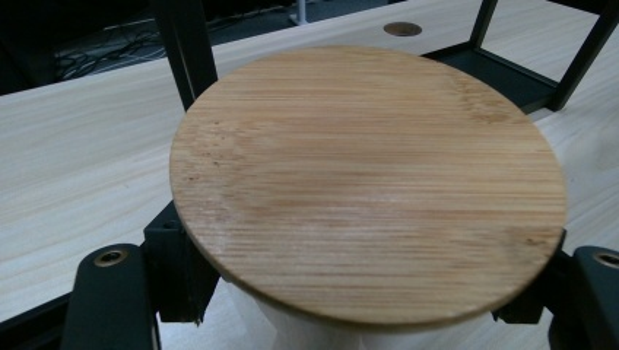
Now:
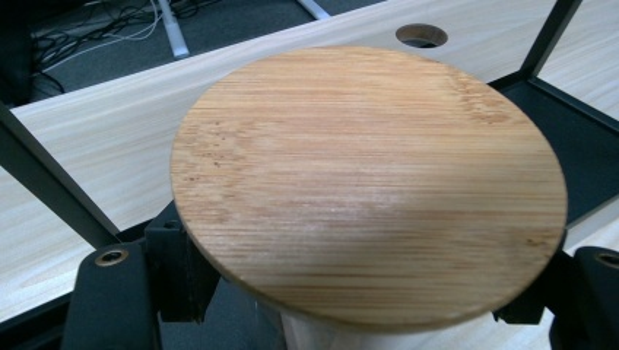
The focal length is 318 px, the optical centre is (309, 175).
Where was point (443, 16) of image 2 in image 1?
[420, 17]
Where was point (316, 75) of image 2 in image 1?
moved
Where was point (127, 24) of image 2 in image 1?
[142, 46]
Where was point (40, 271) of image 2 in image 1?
[143, 156]
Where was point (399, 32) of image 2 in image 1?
[386, 29]
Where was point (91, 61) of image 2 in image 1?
hidden
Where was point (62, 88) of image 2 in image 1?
hidden
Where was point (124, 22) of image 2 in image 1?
[139, 44]
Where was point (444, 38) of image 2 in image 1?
[419, 30]
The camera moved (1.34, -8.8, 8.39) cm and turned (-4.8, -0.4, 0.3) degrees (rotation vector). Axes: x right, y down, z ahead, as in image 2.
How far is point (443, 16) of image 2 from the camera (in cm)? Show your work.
In image 1: (420, 17)
Lens distortion: small
With the camera's turn undone = (420, 17) rotated by (4.8, 0.4, -0.3) degrees = (427, -19)
Disparity in y = -19 - 16 = -35 px
Pixels from centre = -19 - 175 = -194 px
Depth = (focal length · move down - pixels from centre · move ahead) / disparity = (318 · (-8.8) - (-194) · 8.39) / (-35) = (-2798.4 - (-1627.66)) / (-35) = -1170.74 / (-35) = 33.4 cm
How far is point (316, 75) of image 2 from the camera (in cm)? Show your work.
In image 1: it moved, so can't triangulate
Depth by eye ≈ 6.6 cm
